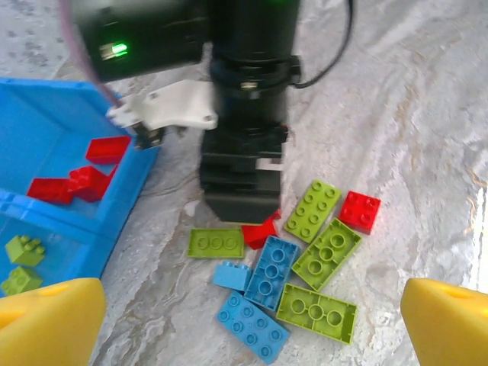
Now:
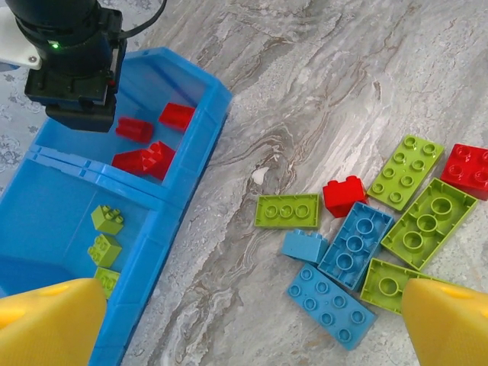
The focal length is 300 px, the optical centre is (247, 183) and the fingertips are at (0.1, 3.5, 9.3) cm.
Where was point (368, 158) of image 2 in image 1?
[285, 196]
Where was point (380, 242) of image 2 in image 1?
[291, 268]
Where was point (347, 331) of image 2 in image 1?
[267, 348]
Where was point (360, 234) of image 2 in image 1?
[275, 262]
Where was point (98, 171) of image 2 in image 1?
[24, 206]
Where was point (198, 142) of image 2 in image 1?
[132, 175]
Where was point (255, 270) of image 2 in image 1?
[186, 297]
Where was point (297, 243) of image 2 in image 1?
[226, 274]
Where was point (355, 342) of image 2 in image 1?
[274, 357]
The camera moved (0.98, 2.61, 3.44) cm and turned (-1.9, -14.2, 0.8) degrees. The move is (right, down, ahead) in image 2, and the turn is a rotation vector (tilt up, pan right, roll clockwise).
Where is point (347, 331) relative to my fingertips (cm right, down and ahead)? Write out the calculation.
In image 1: (267, 348)
Lens distortion: small
Corrected for the turn = (267, 348) rotated by (1.9, 14.2, -0.8) degrees = (346, 342)
Parallax in y = 342 - 331 = 11 px
Pixels from centre = 342 - 183 = 159 px
Depth = (focal length * move down - pixels from centre * move ahead) / parallax = (300 * 2.61 - 159 * 3.44) / 11 = (783 - 546.96) / 11 = 236.04 / 11 = 21.5 cm
Right of the camera = (x - centre x) * depth / focal length = (347 - 247) * 21.5 / 300 = 7.2 cm
Down from the camera = (y - centre y) * depth / focal length = (331 - 183) * 21.5 / 300 = 10.6 cm
Offset = (right, down, depth) - fingertips = (7.2, 10.6, 21.5) - (0.1, 3.5, 9.3) = (7.1, 7.1, 12.2) cm
Between the fingers? no
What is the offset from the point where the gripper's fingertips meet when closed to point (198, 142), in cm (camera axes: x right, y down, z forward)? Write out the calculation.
In image 1: (132, 175)
Lens distortion: small
Corrected for the turn = (132, 175) rotated by (1.9, 14.2, -0.8) degrees = (211, 167)
Parallax in y = 167 - 142 = 25 px
Pixels from centre = 167 - 183 = -16 px
Depth = (focal length * move down - pixels from centre * move ahead) / parallax = (300 * 2.61 - (-16) * 3.44) / 25 = (783 - (-55.04)) / 25 = 838.04 / 25 = 33.5 cm
Right of the camera = (x - centre x) * depth / focal length = (198 - 247) * 33.5 / 300 = -5.5 cm
Down from the camera = (y - centre y) * depth / focal length = (142 - 183) * 33.5 / 300 = -4.6 cm
Offset = (right, down, depth) - fingertips = (-5.5, -4.6, 33.5) - (0.1, 3.5, 9.3) = (-5.6, -8.1, 24.2) cm
Between the fingers? no
